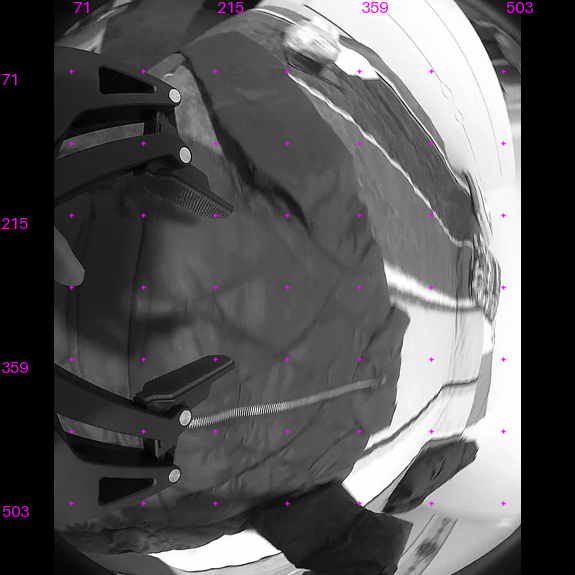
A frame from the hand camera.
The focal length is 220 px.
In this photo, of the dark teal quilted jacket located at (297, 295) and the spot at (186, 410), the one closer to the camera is the spot at (186, 410).
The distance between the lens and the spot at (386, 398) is 13.4 inches.
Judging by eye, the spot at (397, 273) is 16.1 inches from the camera.
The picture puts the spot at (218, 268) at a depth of 7.2 inches.
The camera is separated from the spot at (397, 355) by 13.8 inches.
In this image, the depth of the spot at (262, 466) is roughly 8.2 inches.
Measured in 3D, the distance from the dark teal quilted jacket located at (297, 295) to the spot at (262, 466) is 8.7 inches.
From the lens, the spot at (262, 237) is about 8.3 inches away.
